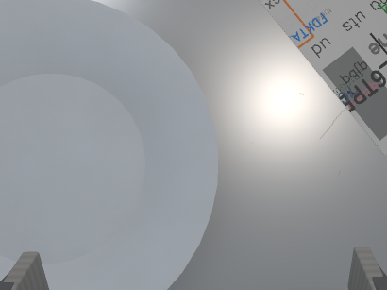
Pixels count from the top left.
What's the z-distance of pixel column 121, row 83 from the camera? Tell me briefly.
Depth: 22.0 centimeters.
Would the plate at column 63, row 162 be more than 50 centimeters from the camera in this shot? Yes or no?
no
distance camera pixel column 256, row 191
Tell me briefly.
Depth: 21.7 centimeters.
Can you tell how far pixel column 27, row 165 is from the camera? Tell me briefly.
21.8 centimeters, roughly.
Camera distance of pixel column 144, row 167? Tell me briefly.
It's roughly 21.6 centimeters from the lens.
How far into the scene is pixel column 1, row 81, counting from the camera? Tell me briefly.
Around 22.5 centimeters.
